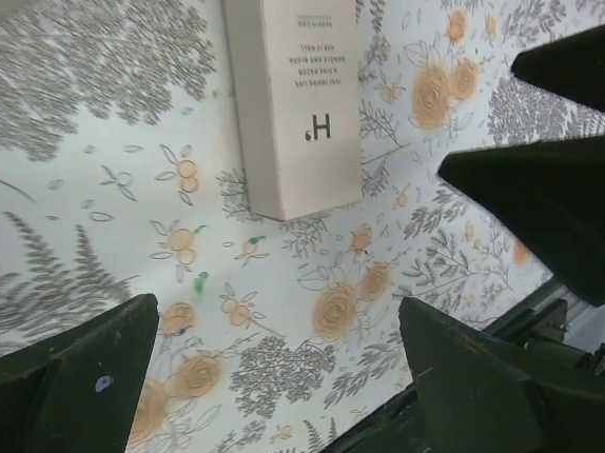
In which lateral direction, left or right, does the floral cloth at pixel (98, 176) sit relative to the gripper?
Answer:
left
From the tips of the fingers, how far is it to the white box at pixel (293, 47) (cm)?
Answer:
roughly 12.3 cm
